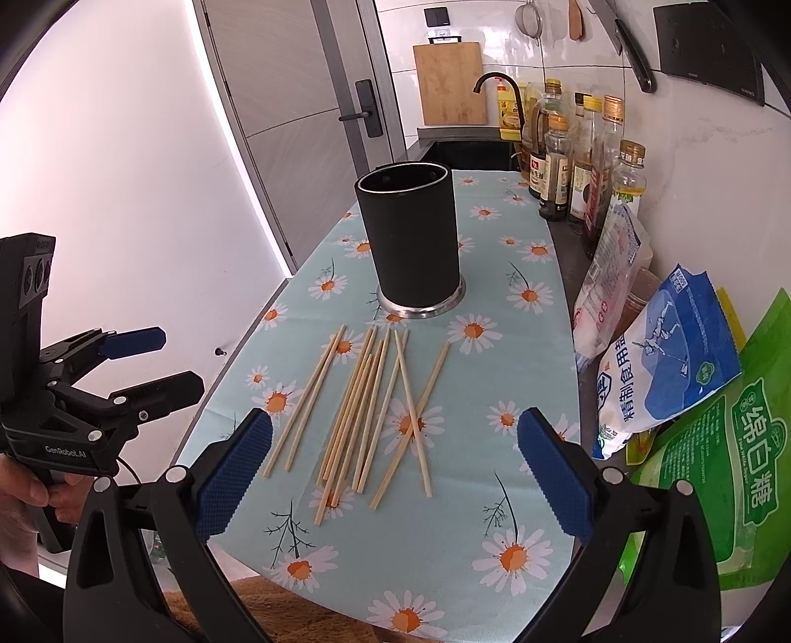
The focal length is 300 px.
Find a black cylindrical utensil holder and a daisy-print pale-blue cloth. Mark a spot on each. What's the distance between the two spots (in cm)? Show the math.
Black cylindrical utensil holder: pixel (408, 206), depth ≈ 27.8 cm
Daisy-print pale-blue cloth: pixel (465, 563), depth ≈ 18.1 cm
Offset in the image plane ≈ 30.6 cm
Depth offset = 27.8 − 18.1 = 9.7 cm
Straight-line distance = √(offset in the image plane² + depth offset²) = √(30.6² + 9.7²) = 32.1 cm
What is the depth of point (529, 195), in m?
0.569
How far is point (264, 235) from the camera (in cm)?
173.8
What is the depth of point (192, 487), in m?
0.061
